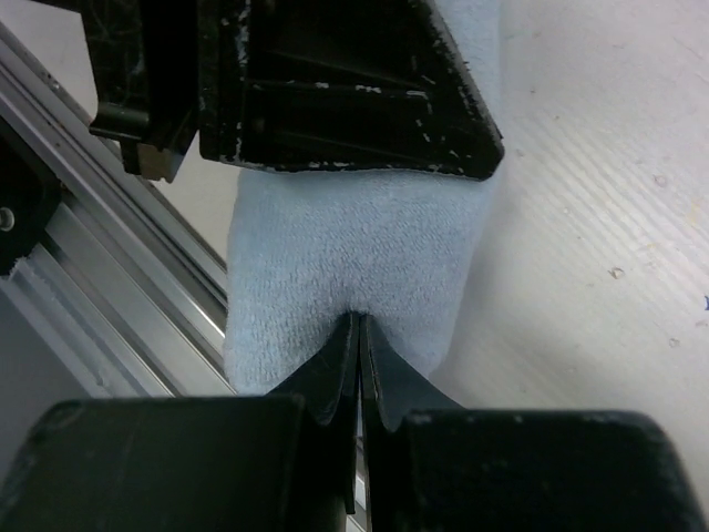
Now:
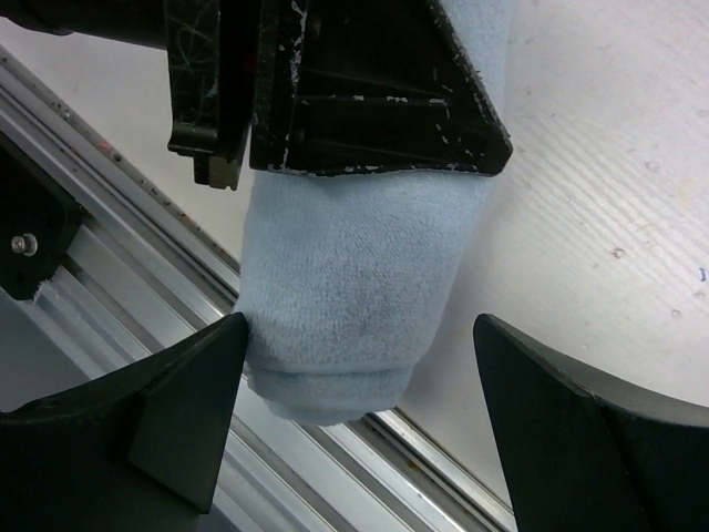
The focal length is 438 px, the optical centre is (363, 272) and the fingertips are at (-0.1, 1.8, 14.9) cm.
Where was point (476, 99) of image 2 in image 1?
[462, 93]
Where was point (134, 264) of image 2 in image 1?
[116, 250]
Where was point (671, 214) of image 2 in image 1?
[679, 235]
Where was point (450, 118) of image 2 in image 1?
[432, 113]
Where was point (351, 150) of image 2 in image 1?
[318, 143]
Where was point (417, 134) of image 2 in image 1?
[393, 130]
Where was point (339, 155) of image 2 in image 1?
[303, 149]
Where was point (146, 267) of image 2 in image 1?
[127, 254]
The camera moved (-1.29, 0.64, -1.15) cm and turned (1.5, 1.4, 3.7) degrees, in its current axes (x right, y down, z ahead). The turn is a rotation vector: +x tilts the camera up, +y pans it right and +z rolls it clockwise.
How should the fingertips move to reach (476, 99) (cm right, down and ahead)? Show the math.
In image 1: (462, 93)
Lens distortion: small
Without the rotation = (462, 93) rotated by (-1.5, -1.4, -3.7) degrees = (439, 102)
Parallax in x = 439 - 476 = -37 px
Pixels from centre = 439 - 363 = 76 px
Depth = (focal length * move right - pixels from centre * move ahead) / parallax = (438 * (-1.29) - 76 * (-1.15)) / (-37) = (-565.02 - (-87.4)) / (-37) = -477.62 / (-37) = 12.9 cm
Right of the camera = (x - centre x) * depth / focal length = (476 - 363) * 12.9 / 438 = 3.3 cm
Down from the camera = (y - centre y) * depth / focal length = (99 - 272) * 12.9 / 438 = -5.1 cm
From the fingertips = (right, down, depth) - fingertips = (3.3, -5.1, 12.9) - (-0.1, 1.8, 14.9) = (3.4, -6.9, -2.0) cm
Between the fingers? no
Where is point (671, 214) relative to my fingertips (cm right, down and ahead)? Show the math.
In image 1: (679, 235)
Lens distortion: small
Without the rotation = (679, 235) rotated by (-1.5, -1.4, -3.7) degrees = (660, 227)
Parallax in y = 227 - 214 = 13 px
Pixels from centre = 227 - 272 = -45 px
Depth = (focal length * move down - pixels from centre * move ahead) / parallax = (438 * 0.64 - (-45) * (-1.15)) / 13 = (280.32 - 51.75) / 13 = 228.57 / 13 = 17.6 cm
Right of the camera: about 12.6 cm
Down from the camera: about -2.4 cm
From the fingertips = (right, down, depth) - fingertips = (12.6, -2.4, 17.6) - (-0.1, 1.8, 14.9) = (12.7, -4.2, 2.7) cm
Between the fingers? no
